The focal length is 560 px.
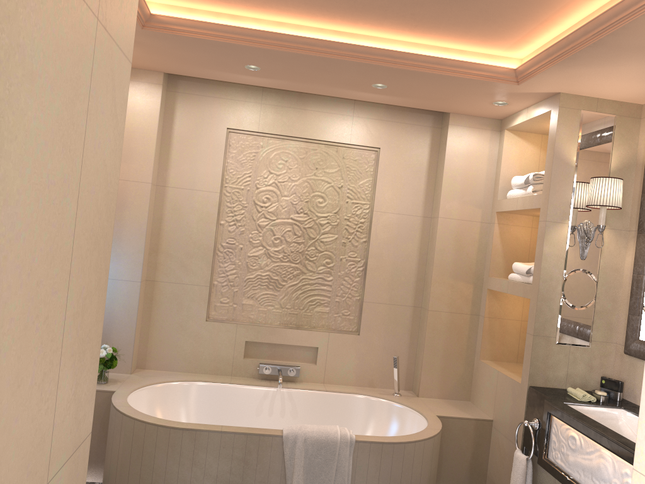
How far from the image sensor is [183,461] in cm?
276

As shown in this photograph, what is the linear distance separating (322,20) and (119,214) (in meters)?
1.77

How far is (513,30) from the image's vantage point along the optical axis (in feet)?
8.90

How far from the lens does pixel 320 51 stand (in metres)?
2.94

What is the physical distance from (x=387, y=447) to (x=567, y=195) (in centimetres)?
169

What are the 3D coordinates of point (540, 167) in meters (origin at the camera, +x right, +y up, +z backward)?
(1.49, 0.51, -3.82)

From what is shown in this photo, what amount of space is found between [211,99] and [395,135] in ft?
4.26

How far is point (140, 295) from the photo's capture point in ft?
11.9

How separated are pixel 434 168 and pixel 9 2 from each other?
364 cm

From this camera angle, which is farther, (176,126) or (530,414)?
(176,126)

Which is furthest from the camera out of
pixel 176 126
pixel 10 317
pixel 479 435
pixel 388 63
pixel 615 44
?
pixel 176 126

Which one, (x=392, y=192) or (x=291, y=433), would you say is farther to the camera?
(x=392, y=192)

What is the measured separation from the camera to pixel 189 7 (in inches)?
113

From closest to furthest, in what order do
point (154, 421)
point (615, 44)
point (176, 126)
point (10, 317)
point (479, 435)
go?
point (10, 317) → point (615, 44) → point (154, 421) → point (479, 435) → point (176, 126)

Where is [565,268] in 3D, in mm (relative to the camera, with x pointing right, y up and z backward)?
(1361, -150, -3123)

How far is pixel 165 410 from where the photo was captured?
3495 millimetres

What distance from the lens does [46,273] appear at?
670 millimetres

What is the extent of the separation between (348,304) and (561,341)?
4.66ft

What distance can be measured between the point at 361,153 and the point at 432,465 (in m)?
2.07

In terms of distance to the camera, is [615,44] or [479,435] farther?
[479,435]

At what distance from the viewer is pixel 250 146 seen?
3.84 meters

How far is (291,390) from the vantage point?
3.72 metres

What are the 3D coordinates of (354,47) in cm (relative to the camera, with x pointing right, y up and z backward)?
(17, 102, -292)
